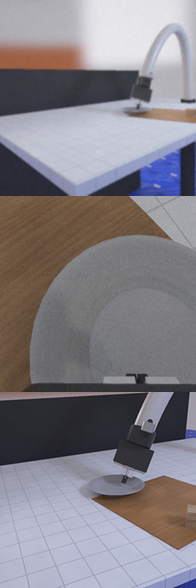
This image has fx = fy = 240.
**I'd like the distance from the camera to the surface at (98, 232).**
7.0 inches.

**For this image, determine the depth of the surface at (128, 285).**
6.5 inches.

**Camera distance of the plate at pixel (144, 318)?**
6.4 inches.

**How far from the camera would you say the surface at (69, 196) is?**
7.1 inches.

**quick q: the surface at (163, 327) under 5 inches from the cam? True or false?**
False.

